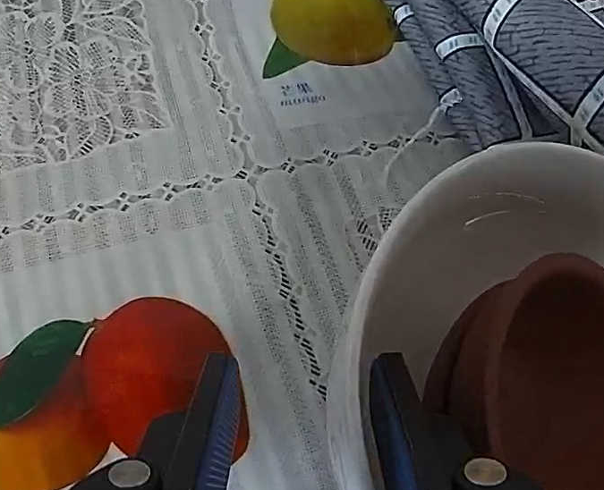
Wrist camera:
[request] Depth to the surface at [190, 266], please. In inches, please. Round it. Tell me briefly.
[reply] The estimated depth of the surface at [190, 266] from the camera is 6 inches.
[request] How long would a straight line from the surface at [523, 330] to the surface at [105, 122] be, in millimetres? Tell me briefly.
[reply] Measured point to point, the surface at [523, 330] and the surface at [105, 122] are 142 millimetres apart.
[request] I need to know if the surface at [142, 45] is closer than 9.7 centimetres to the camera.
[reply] no
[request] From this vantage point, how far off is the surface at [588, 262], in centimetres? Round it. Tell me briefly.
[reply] The surface at [588, 262] has a depth from the camera of 12 centimetres.
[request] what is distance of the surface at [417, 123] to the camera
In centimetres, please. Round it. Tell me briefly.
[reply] The depth of the surface at [417, 123] is 19 centimetres.
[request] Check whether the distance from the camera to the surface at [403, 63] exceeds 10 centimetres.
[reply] yes
